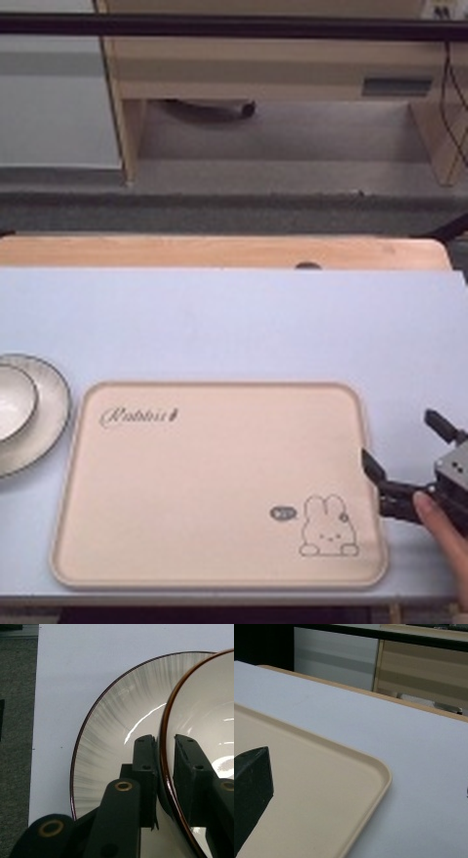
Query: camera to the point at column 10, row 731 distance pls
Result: Roughly 841 mm.
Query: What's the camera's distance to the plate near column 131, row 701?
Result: Roughly 144 mm.
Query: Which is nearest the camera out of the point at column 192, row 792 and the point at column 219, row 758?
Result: The point at column 192, row 792.
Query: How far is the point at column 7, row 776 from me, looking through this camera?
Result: Roughly 769 mm.
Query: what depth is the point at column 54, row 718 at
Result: Roughly 161 mm.
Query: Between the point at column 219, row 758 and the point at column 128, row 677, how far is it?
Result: Roughly 81 mm.
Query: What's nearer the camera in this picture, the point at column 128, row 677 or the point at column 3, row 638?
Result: The point at column 128, row 677.
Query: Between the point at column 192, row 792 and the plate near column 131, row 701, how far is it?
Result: Roughly 88 mm.
